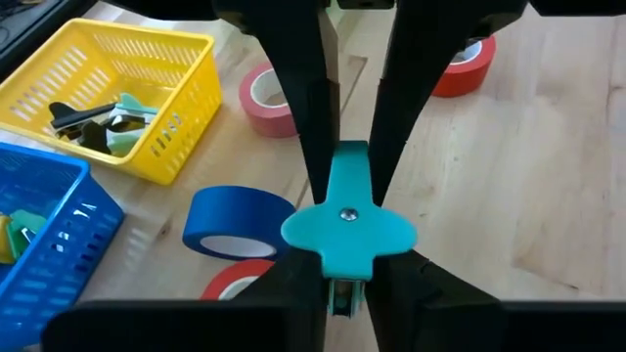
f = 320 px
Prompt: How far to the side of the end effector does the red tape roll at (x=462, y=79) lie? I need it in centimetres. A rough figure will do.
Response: Right: 9 centimetres.

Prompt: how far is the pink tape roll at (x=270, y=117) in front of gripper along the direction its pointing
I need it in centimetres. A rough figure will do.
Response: 13 centimetres.

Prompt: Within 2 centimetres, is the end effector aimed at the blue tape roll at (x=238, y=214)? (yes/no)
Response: No.

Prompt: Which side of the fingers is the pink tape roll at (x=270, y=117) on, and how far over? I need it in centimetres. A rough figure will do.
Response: Left: 4 centimetres.

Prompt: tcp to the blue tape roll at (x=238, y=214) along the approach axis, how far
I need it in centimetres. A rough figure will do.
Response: 4 centimetres.

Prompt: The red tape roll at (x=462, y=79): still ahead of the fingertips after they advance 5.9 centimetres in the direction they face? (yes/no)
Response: Yes.

